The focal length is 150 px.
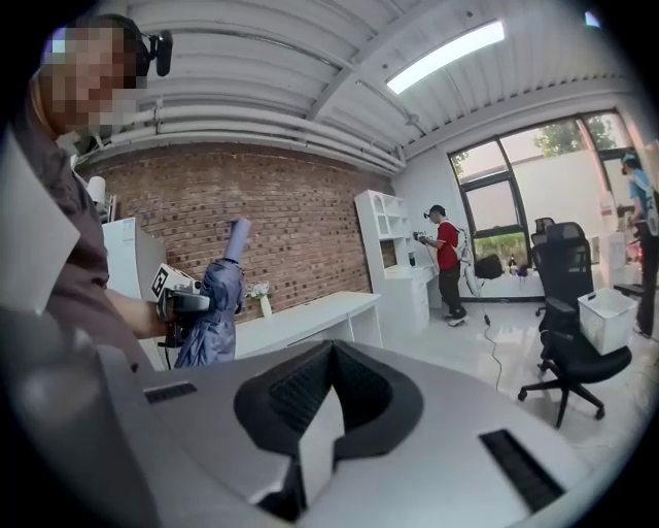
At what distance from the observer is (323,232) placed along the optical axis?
180.8cm

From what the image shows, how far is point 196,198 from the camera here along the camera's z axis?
1.065 meters

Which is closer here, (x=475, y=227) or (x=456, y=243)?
(x=456, y=243)

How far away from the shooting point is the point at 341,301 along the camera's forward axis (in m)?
1.420

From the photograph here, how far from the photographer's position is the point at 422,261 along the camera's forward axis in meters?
2.420

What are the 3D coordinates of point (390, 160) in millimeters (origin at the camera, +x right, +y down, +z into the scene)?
(945, -1674, 2137)

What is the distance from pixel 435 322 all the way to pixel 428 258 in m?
1.046

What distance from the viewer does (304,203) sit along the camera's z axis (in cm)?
169.2

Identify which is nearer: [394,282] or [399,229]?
[394,282]

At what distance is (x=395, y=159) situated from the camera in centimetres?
217.6

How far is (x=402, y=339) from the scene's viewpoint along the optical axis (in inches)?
67.18

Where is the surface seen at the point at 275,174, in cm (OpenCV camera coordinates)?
(-61.8, -98.7, 151.6)

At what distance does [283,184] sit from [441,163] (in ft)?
8.464

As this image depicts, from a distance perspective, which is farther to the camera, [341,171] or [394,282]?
[341,171]

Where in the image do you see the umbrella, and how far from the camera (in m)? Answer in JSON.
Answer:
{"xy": [211, 320], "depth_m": 0.203}

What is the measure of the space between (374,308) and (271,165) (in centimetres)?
183.8

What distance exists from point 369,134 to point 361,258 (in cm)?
195.9

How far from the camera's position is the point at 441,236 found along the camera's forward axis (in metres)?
1.679
